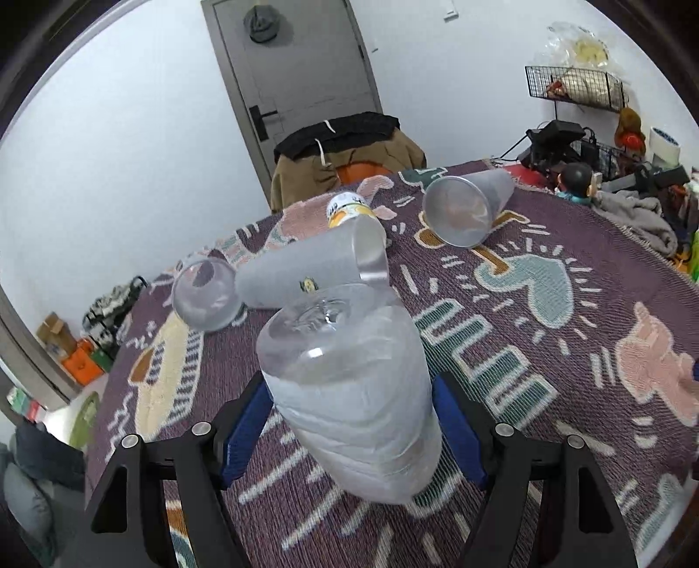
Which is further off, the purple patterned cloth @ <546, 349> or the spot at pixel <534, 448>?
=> The purple patterned cloth @ <546, 349>
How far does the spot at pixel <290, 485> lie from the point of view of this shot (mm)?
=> 144 millimeters
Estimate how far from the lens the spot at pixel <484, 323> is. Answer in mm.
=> 208 millimeters
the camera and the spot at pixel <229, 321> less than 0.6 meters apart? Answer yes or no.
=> Yes
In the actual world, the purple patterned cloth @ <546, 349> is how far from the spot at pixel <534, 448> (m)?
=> 0.144 meters
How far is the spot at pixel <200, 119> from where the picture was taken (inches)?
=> 43.0 inches
